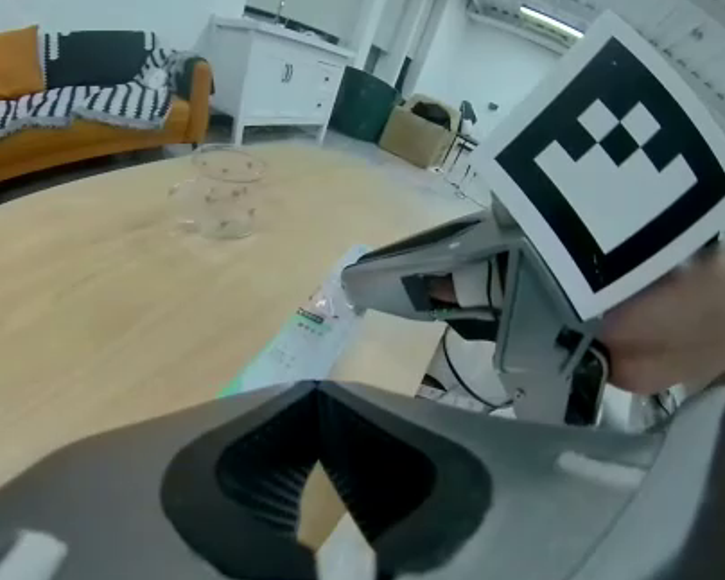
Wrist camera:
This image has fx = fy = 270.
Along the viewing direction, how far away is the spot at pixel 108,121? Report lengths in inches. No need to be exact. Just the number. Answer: 25
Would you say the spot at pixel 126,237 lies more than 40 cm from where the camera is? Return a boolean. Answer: False
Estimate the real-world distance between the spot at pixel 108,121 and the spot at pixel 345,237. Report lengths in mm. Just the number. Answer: 1098
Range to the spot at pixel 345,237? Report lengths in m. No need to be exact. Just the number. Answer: 0.39
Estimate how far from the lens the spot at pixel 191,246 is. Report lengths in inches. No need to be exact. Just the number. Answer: 10
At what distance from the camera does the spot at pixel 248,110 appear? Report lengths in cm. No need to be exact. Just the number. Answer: 136
